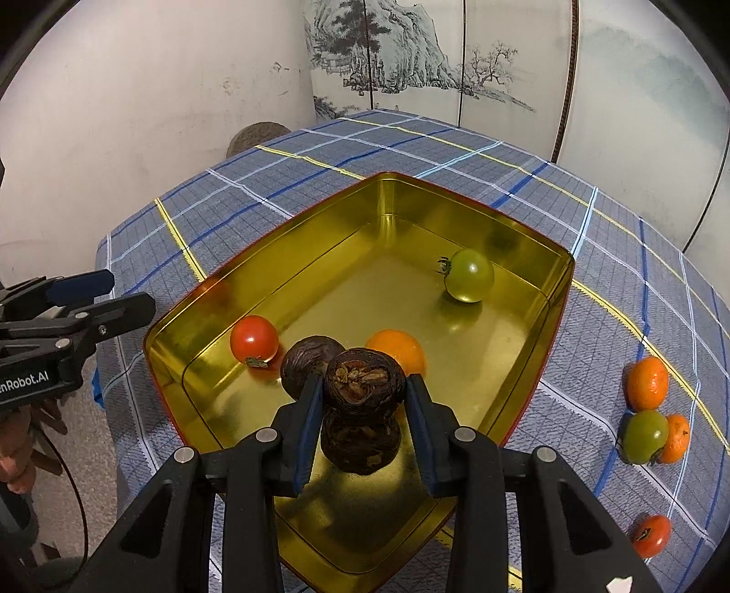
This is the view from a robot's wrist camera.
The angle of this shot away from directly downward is 41 degrees.
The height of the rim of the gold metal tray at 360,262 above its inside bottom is 4.4 centimeters.
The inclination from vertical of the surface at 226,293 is 1 degree.
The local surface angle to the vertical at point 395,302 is 88 degrees.
